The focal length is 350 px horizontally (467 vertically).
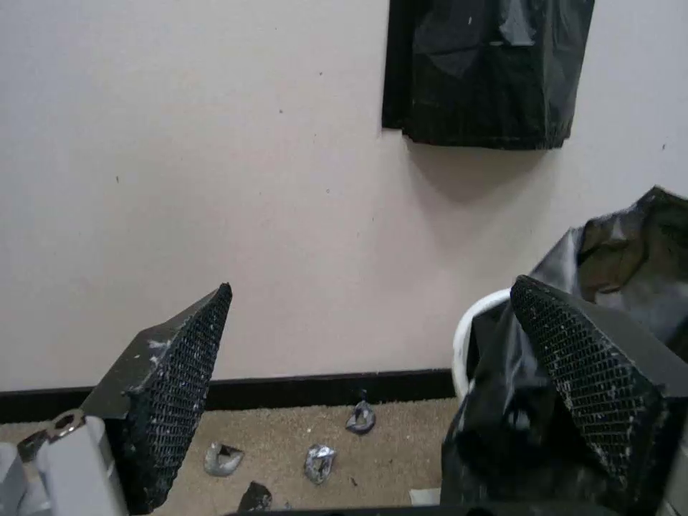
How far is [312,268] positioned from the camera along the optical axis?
612 mm

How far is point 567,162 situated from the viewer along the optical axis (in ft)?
1.940

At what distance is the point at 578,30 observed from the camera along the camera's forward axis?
48.4cm

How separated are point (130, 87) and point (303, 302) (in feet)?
1.202

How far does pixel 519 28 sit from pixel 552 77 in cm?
7.9

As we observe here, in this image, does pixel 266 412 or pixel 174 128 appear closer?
pixel 174 128

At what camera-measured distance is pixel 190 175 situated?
550mm

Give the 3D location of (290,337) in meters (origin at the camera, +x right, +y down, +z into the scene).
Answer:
(-0.099, 0.108, 0.651)

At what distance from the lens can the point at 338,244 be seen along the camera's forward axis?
602 mm

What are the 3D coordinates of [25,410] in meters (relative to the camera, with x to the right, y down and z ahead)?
(-0.587, 0.207, 0.635)

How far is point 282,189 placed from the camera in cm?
56.7

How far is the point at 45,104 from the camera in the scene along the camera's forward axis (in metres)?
0.506

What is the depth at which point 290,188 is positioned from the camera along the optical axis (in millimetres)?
567

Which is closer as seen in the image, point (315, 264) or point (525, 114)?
point (525, 114)

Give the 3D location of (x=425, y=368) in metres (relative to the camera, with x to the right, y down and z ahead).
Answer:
(0.164, 0.163, 0.699)

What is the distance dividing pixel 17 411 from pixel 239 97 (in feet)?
1.979

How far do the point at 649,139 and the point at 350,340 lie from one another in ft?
1.920

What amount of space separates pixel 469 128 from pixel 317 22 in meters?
0.244

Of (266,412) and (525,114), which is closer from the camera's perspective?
(525,114)

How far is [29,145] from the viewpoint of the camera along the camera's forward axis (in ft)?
1.705

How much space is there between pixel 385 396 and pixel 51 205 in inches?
24.75
